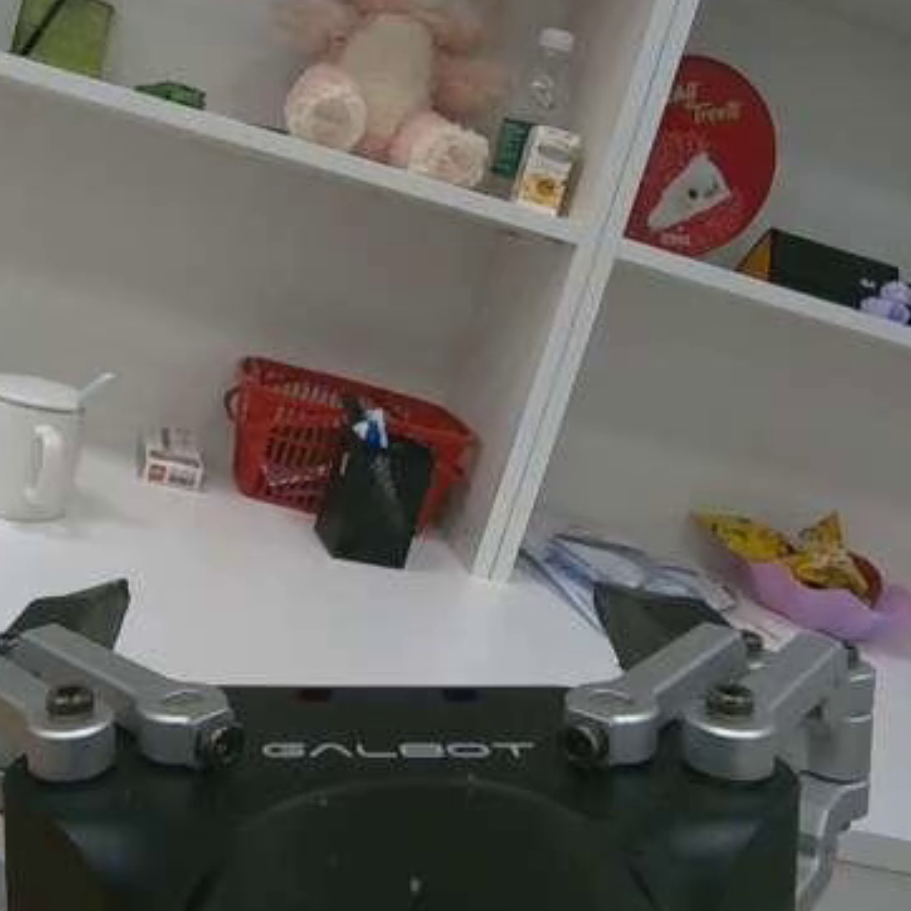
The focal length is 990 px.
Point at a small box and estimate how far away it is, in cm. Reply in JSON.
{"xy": [167, 449], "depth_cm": 99.9}
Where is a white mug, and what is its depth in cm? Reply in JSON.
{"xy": [21, 449], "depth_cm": 74.7}
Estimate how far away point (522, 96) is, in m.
0.97
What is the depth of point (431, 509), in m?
1.01
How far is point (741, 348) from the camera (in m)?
1.19
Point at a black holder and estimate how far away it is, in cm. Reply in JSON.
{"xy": [368, 512], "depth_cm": 88.4}
